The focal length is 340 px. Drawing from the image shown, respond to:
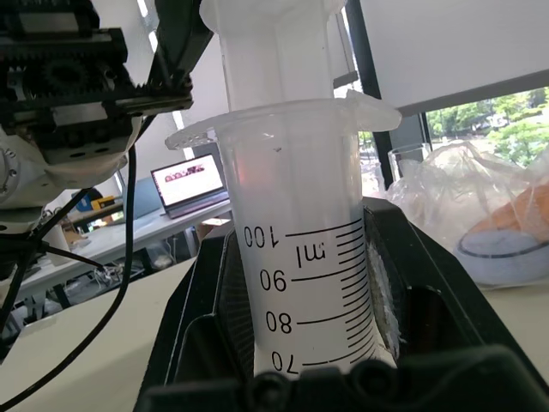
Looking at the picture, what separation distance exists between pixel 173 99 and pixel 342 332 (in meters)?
0.117

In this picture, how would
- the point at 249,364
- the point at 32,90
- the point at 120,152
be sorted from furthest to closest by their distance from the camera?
the point at 120,152 > the point at 32,90 > the point at 249,364

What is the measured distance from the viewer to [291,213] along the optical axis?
0.073 meters

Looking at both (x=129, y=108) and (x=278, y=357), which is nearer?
(x=278, y=357)

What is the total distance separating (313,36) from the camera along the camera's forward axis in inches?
3.01

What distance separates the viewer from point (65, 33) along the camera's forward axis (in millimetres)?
125

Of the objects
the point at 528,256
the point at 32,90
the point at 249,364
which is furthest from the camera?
the point at 528,256

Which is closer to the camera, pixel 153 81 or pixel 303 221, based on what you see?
pixel 303 221

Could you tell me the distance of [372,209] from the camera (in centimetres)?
8.0

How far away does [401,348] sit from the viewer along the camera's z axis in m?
0.064

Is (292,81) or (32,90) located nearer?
(292,81)

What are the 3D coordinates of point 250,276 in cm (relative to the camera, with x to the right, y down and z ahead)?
(-0.5, 1.6, 7.9)

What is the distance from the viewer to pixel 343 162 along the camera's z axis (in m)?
0.075

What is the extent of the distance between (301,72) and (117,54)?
0.094 m

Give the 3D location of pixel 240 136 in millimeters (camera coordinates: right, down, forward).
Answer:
(-7, -15, 74)

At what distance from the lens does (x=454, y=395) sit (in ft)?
0.169

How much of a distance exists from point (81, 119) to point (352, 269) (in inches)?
4.78

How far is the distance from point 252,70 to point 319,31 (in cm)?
1.8

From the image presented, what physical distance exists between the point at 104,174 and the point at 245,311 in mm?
175

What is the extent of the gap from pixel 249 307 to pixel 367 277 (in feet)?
0.095

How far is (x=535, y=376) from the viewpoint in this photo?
53mm

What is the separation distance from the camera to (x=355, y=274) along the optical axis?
0.077m

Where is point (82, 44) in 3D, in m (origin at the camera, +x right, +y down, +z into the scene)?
(-0.072, -0.062, 0.128)
